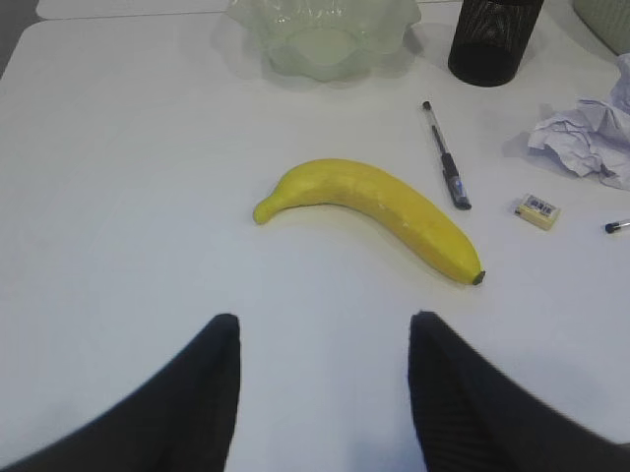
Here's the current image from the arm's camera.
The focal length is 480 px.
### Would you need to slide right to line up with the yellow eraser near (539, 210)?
yes

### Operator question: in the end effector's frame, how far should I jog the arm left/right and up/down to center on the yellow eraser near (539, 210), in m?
It's 0.193 m to the right and 0.073 m down in the gripper's frame.

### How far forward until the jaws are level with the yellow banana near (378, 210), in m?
0.285 m.

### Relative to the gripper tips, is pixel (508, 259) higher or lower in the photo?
In the photo, pixel (508, 259) appears higher than the gripper tips.

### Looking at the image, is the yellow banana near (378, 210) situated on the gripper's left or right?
Looks like right.

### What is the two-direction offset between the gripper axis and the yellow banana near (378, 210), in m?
Aligning the claw with the yellow banana near (378, 210) in the tool frame takes 0.050 m to the right and 0.067 m down.

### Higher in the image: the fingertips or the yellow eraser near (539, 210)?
The yellow eraser near (539, 210) is higher in the image.

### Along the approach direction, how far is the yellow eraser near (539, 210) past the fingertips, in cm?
30.2 cm ahead.

